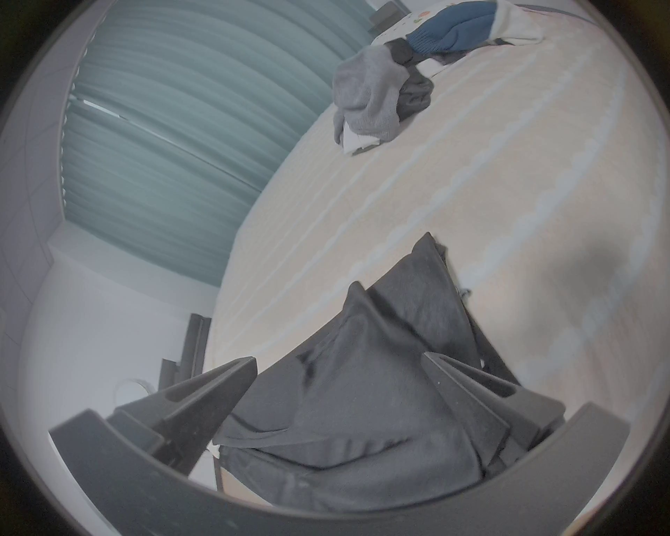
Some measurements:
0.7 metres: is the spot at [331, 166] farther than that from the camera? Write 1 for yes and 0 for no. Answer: 0
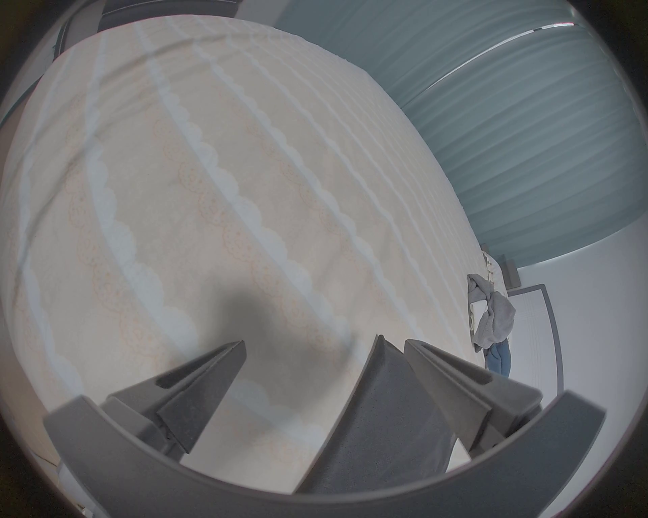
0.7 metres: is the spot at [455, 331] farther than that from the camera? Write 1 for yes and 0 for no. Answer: 0
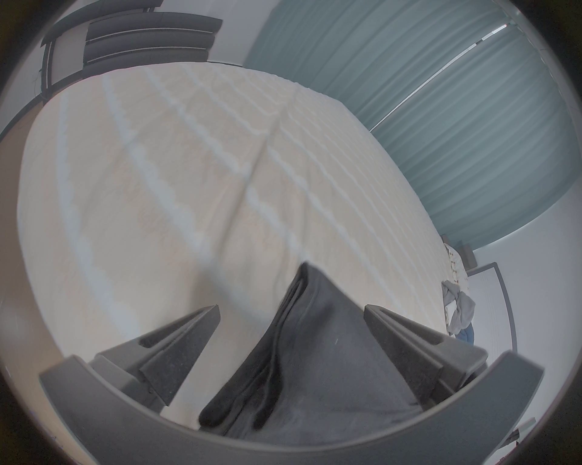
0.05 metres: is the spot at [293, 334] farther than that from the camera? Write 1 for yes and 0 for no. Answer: 1
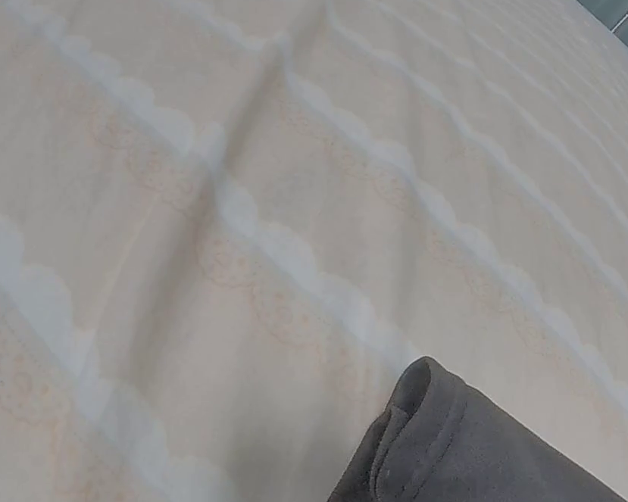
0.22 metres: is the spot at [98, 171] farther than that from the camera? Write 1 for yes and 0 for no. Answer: 0
